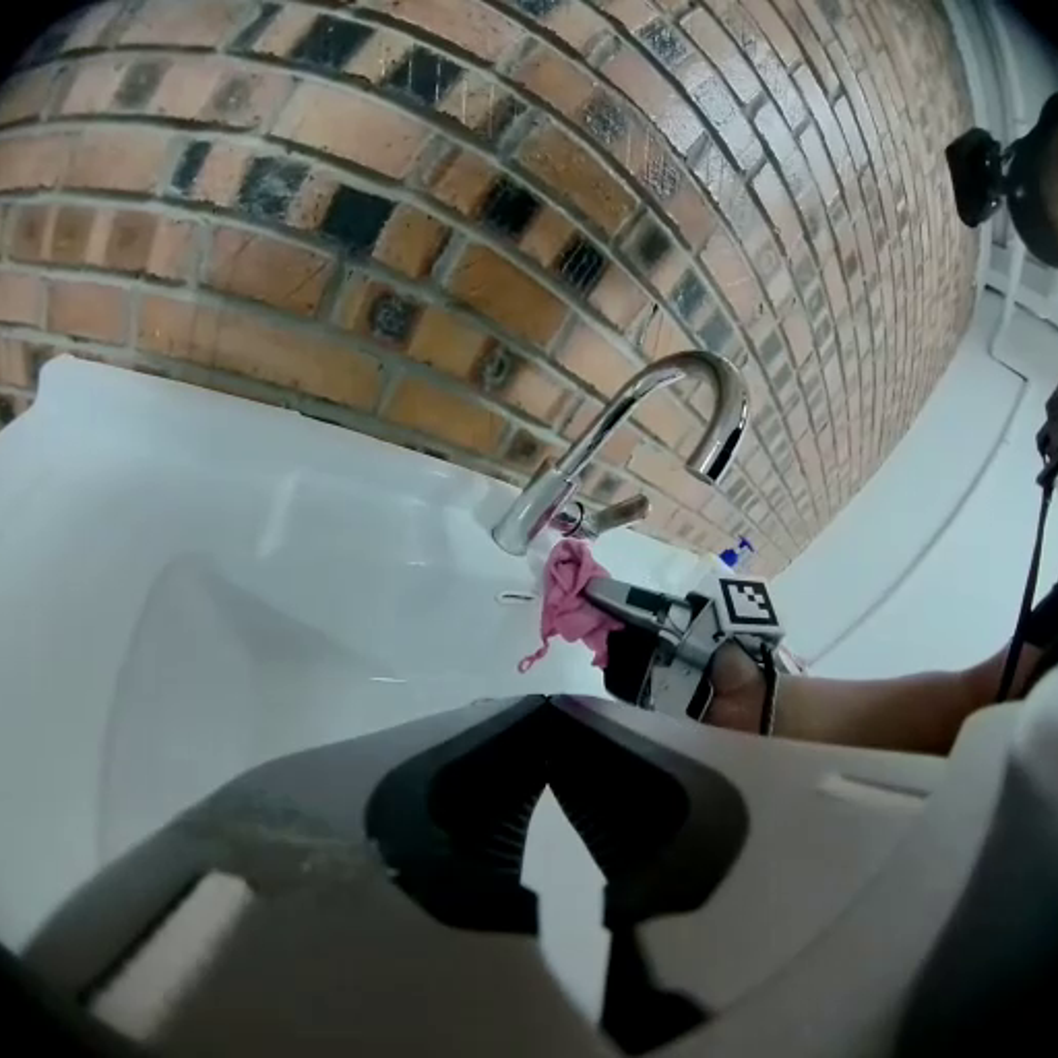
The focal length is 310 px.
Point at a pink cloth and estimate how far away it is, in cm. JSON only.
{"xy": [571, 618], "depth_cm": 29.8}
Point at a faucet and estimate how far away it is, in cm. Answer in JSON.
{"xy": [552, 486], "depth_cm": 30.5}
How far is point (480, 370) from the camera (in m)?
0.27
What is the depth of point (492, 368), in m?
0.27
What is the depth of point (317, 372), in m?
0.22
